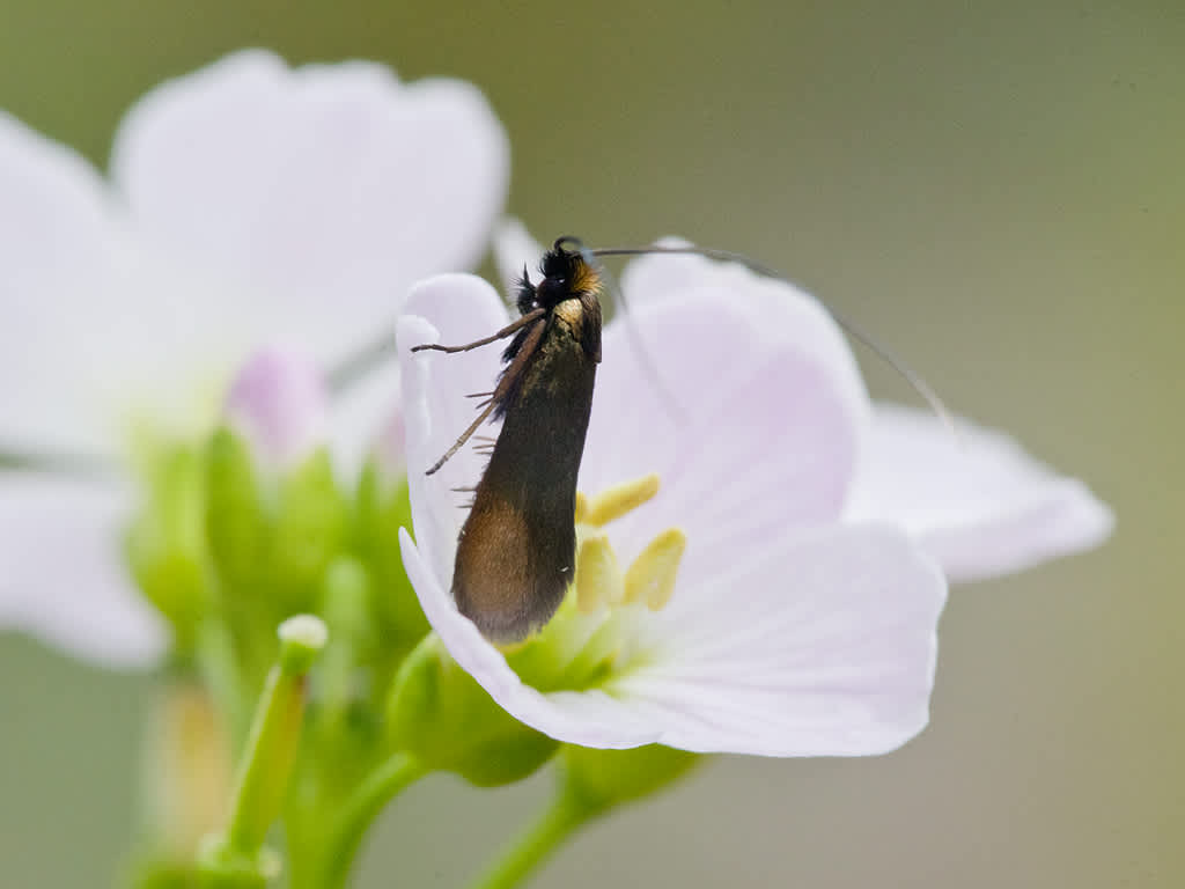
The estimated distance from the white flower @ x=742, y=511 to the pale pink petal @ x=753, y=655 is 0.003 m.
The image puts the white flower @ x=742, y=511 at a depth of 0.042 m.
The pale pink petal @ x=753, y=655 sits 0.040 m from the camera.
